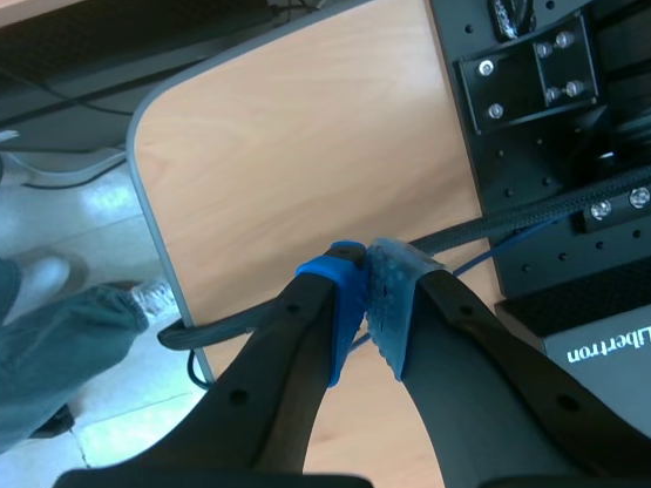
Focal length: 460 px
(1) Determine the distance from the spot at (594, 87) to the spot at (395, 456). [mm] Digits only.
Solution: 302
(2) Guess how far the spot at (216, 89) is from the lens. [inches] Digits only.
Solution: 12.8
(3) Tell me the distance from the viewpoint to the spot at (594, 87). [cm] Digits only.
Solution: 26.6
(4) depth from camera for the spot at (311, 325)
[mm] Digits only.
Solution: 87
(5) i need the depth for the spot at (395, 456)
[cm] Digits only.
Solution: 37.4
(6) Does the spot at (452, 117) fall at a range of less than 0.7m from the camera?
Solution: Yes
